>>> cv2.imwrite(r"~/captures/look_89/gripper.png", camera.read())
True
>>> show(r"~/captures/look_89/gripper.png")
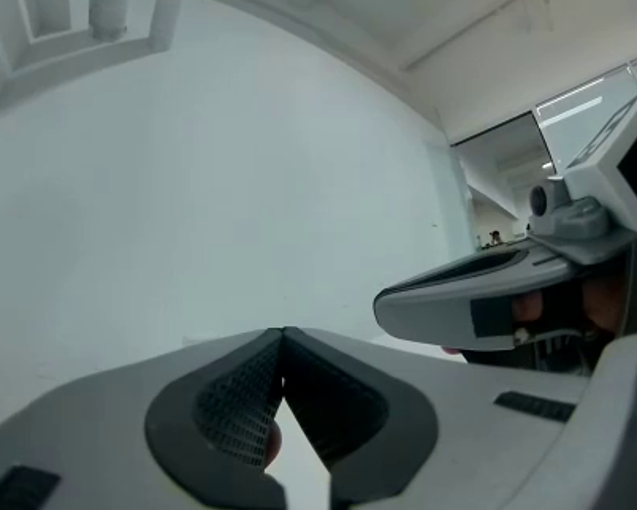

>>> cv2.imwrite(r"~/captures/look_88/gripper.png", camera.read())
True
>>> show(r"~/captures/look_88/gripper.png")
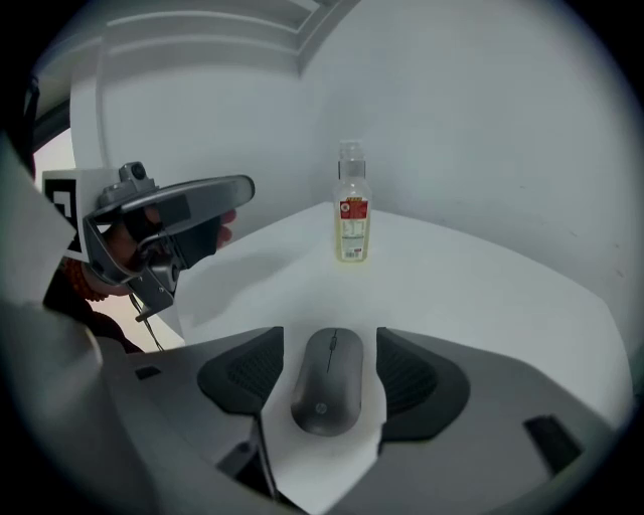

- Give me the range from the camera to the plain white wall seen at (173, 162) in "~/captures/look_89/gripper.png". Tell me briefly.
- Somewhere near 629 millimeters.
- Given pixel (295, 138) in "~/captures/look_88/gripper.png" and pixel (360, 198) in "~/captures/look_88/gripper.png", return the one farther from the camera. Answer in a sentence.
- That's pixel (295, 138) in "~/captures/look_88/gripper.png".
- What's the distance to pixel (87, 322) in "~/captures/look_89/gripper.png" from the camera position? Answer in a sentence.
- The camera is 454 millimeters from pixel (87, 322) in "~/captures/look_89/gripper.png".
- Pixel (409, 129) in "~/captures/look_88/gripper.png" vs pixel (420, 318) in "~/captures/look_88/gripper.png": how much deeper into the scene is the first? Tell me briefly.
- Close to 243 millimeters.
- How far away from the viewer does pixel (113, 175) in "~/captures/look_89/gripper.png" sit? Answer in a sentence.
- The camera is 511 millimeters from pixel (113, 175) in "~/captures/look_89/gripper.png".
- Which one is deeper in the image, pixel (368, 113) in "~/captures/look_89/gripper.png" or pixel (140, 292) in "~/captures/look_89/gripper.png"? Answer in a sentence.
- I think pixel (368, 113) in "~/captures/look_89/gripper.png".
